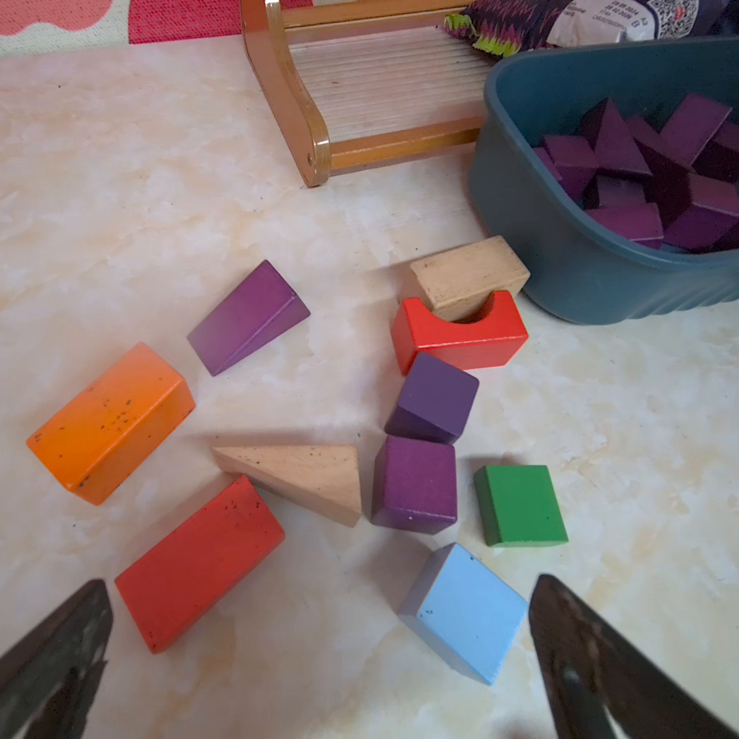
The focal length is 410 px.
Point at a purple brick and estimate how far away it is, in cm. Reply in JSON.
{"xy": [258, 311], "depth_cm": 21.3}
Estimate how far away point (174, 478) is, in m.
0.190
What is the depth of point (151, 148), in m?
0.297
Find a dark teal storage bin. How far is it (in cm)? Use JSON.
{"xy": [546, 96], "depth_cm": 25.9}
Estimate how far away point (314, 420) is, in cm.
20.6
